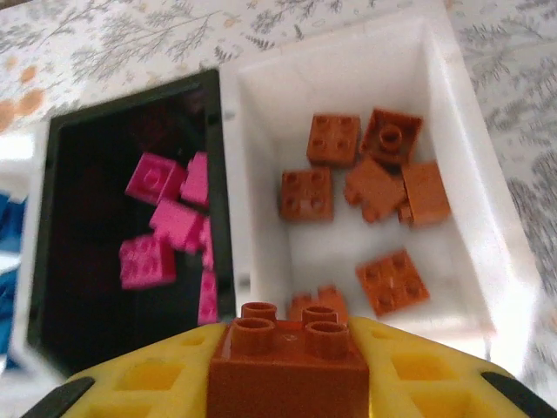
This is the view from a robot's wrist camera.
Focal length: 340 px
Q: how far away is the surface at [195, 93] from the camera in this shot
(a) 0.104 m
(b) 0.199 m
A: b
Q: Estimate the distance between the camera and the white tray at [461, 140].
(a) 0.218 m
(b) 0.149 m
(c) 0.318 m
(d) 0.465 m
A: b
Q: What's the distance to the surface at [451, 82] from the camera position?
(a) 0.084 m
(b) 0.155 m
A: b
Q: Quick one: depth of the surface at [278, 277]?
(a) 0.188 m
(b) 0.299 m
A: a
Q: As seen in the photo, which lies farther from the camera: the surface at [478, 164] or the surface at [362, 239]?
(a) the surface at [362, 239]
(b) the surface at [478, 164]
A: a
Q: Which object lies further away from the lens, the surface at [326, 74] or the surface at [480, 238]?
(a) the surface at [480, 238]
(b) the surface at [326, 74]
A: b
